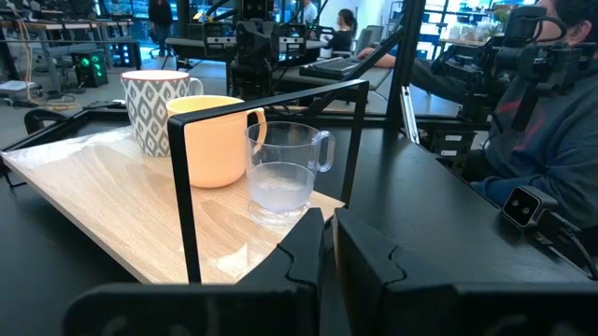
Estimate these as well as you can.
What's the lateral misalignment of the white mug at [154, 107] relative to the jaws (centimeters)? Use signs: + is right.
-19.8
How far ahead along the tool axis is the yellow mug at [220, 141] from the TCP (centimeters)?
21.6
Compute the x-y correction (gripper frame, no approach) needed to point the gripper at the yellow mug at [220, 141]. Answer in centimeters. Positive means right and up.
[-9.7, -2.5]
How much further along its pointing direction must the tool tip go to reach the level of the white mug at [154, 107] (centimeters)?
29.1
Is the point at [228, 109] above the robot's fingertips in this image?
yes
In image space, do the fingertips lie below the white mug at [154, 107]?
yes
